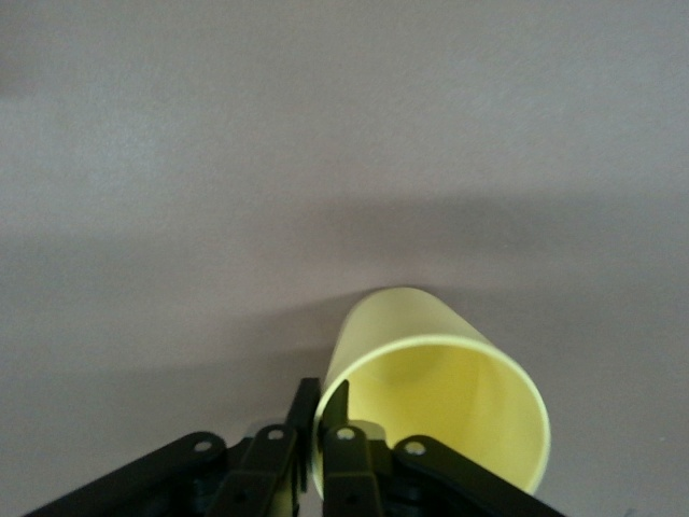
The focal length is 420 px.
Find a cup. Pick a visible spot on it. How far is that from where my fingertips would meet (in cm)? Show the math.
Where the fingertips would meet: at (321, 420), depth ≈ 16.4 cm
Cup: at (422, 372), depth ≈ 21.5 cm
Ahead = object depth - fingertip depth = 21.5 - 16.4 = 5.1 cm
Right of the fingertips ≈ 4.9 cm
Down from the fingertips ≈ -0.6 cm
Straight-line distance = √(ahead² + right² + down²) = √(5.1² + 4.9² + (-0.6)²) = 7.1 cm
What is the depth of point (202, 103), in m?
0.180
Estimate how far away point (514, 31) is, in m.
0.187
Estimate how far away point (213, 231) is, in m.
0.190
